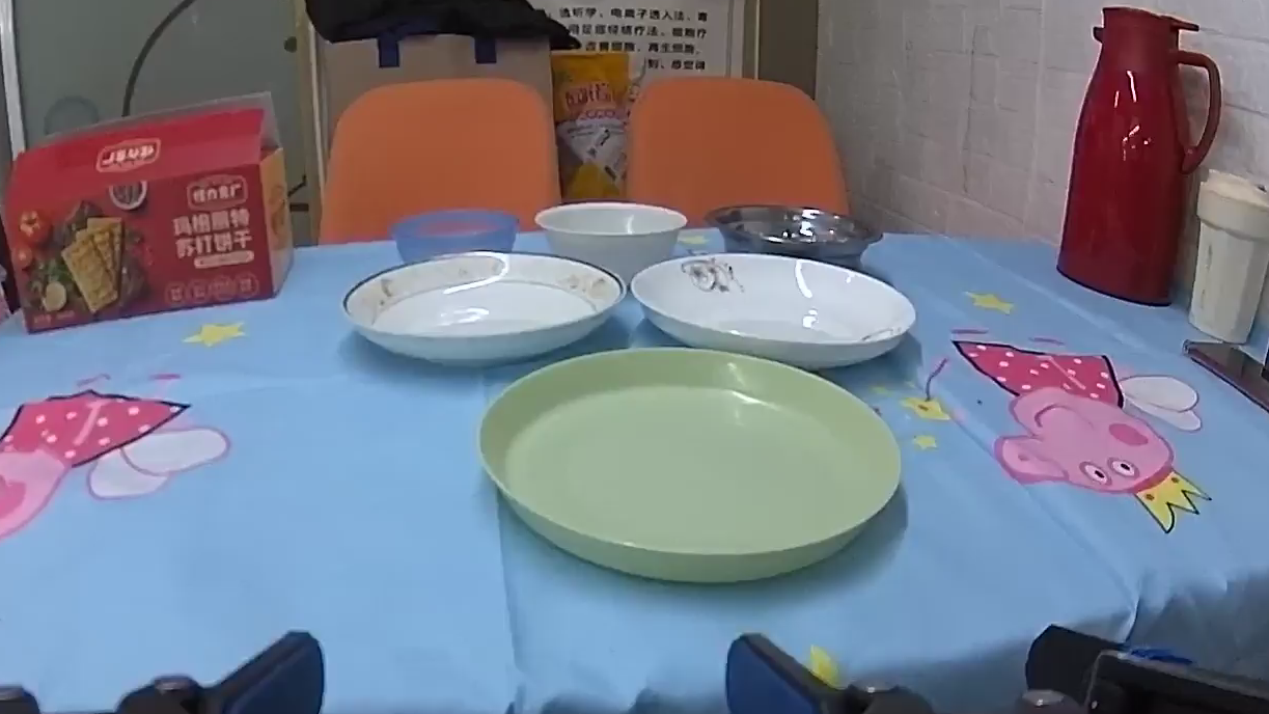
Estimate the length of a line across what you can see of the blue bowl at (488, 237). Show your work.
Physical size ~ 9.4 cm
Edges: (394, 240), (518, 227)
Size in pixels = sqrt((518 - 394)**2 + (240 - 227)**2) = 125 px
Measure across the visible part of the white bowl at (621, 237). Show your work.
Physical size ~ 9.3 cm
Edges: (545, 232), (674, 249)
Size in pixels = sqrt((674 - 545)**2 + (249 - 232)**2) = 130 px
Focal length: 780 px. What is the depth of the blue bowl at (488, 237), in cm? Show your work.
Depth = focal length * physical size / size in pixels = 780 * 9.4 / 125 = 58.7 cm
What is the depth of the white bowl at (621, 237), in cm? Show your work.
Depth = focal length * physical size / size in pixels = 780 * 9.3 / 130 = 55.8 cm
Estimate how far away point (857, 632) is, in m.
0.236
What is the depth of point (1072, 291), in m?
0.593
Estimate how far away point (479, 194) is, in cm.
107.8
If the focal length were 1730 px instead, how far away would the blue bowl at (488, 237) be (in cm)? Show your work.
Depth = focal length * physical size / size in pixels = 1730 * 9.4 / 125 = 130.1 cm
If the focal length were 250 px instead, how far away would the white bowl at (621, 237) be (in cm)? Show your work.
Depth = focal length * physical size / size in pixels = 250 * 9.3 / 130 = 17.9 cm
